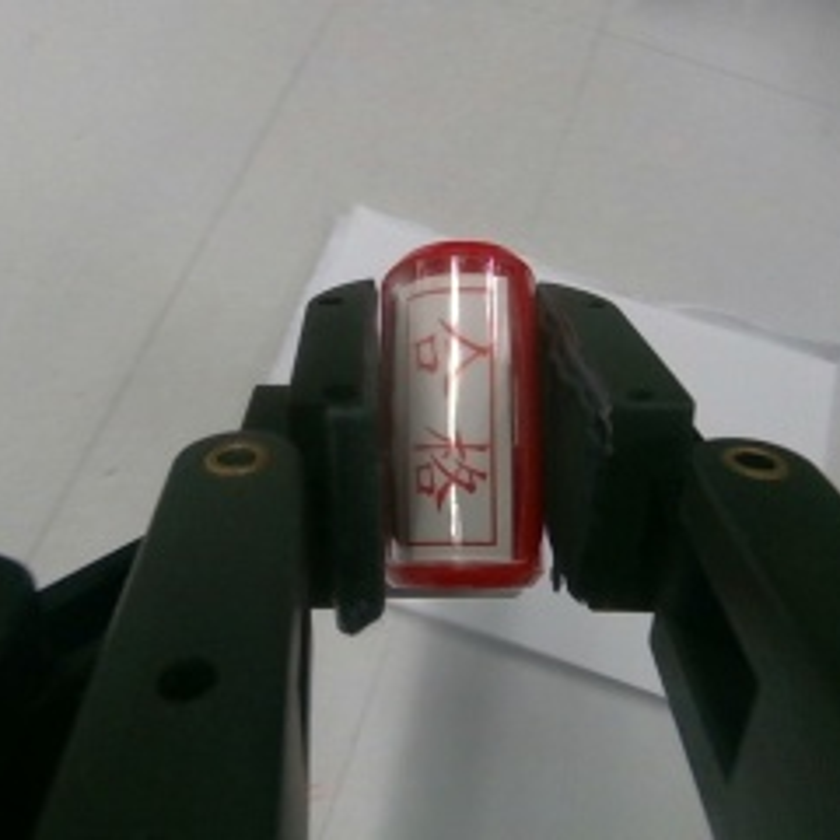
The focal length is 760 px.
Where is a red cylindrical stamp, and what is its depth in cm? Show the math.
Location: (460, 285)
Edge pixels: (455, 242), (465, 589)
Apparent span = √((465 - 455)² + (589 - 242)²) = 347 px
Actual span ≈ 4.7 cm
Distance = focal length · actual span / apparent span = 760 · 4.7 / 347 = 10.3 cm
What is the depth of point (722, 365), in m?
0.220
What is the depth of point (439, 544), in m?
0.099
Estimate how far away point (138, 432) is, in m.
0.204
